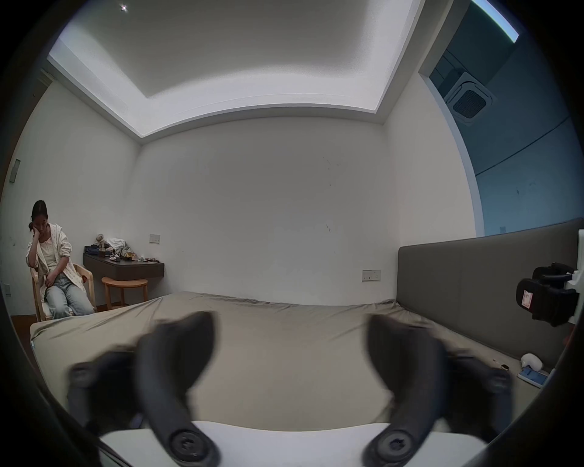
Q1. How far from the camera would you say point 200,270 is? Use feet.
A1. Around 4.8ft.

Q2. What's the difference between how far point 225,296 is and how far point 234,374 is from the camera? Use feet.
A2. 3.1ft, approximately.

Q3. What distance is point 234,223 from the camera at? Use feet.
A3. About 4.9ft.

Q4. Could you estimate how far point 164,244 is from the camera? Use feet.
A4. 4.9ft.

Q5. Can you measure point 200,270 to point 234,223? Use feet.
A5. 1.8ft

